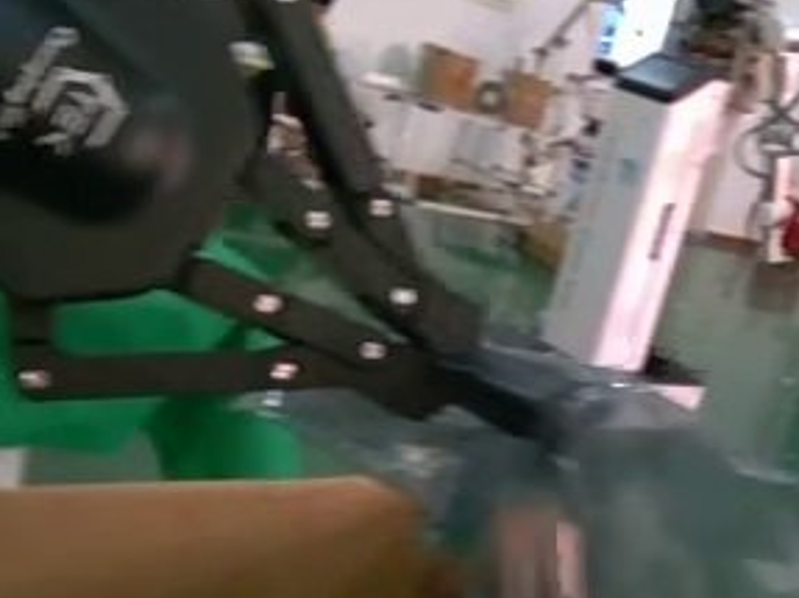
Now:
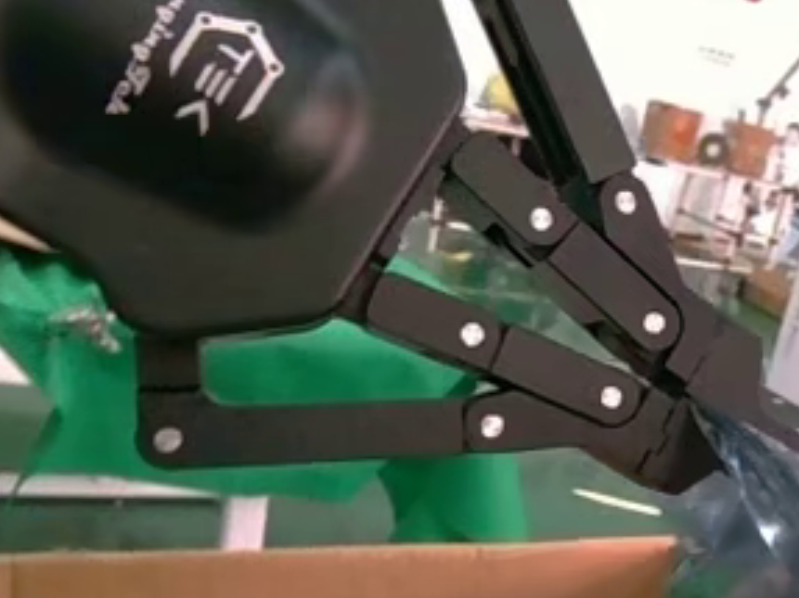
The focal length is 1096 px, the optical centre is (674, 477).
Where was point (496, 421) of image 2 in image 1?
[288, 367]
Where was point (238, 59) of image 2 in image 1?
[84, 102]
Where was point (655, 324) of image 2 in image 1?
[403, 297]
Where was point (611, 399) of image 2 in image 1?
[372, 352]
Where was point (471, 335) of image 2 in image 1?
[263, 303]
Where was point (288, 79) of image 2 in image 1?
[126, 117]
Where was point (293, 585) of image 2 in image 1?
[84, 518]
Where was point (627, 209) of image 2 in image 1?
[381, 213]
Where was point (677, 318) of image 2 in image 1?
[419, 293]
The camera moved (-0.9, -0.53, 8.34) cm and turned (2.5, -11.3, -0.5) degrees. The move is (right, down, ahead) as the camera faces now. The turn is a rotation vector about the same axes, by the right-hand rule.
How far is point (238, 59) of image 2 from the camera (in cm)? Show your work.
In image 1: (84, 102)
Lens distortion: small
With the camera's turn undone = (84, 102) rotated by (-2.5, 11.3, 0.5) degrees = (347, 178)
Parallax in y = 178 - 59 = 119 px
Pixels from centre = 178 - 477 = -299 px
Depth = (focal length * move down - pixels from centre * move ahead) / parallax = (1096 * (-0.53) - (-299) * 8.34) / 119 = (-580.88 - (-2493.66)) / 119 = 1912.78 / 119 = 16.1 cm
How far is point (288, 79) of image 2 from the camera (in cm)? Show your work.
In image 1: (126, 117)
Lens distortion: small
With the camera's turn undone = (126, 117) rotated by (-2.5, 11.3, 0.5) degrees = (383, 190)
Parallax in y = 190 - 79 = 111 px
Pixels from centre = 190 - 477 = -287 px
Depth = (focal length * move down - pixels from centre * move ahead) / parallax = (1096 * (-0.53) - (-287) * 8.34) / 111 = (-580.88 - (-2393.58)) / 111 = 1812.7 / 111 = 16.3 cm
